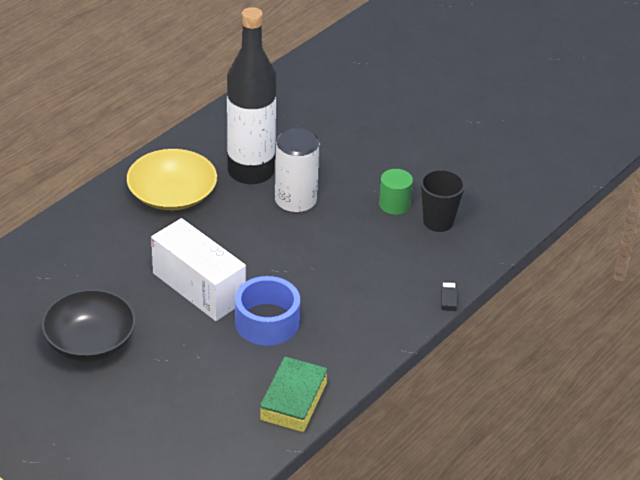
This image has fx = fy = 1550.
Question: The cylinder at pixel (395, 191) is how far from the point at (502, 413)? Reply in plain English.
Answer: Roughly 1.07 m.

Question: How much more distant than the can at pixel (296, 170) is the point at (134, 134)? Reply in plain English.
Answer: About 1.64 m.

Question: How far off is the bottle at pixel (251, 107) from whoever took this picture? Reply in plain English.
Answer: 2.37 m.

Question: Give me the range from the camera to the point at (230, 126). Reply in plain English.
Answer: Roughly 2.42 m.

